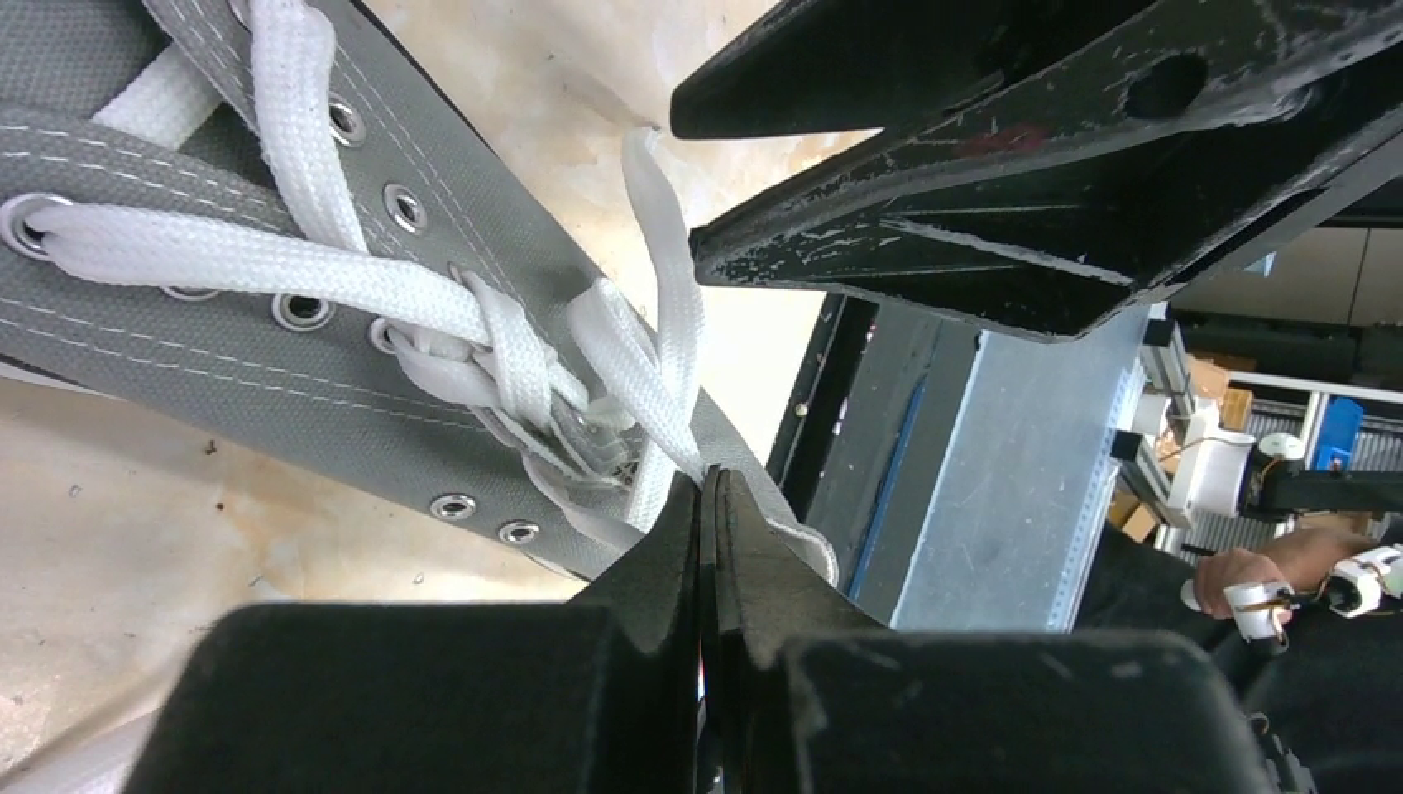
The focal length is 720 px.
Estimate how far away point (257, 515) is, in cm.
15.7
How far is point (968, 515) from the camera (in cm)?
46.8
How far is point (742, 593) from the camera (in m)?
0.085
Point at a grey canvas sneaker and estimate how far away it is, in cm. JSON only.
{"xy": [295, 273], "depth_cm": 9.9}
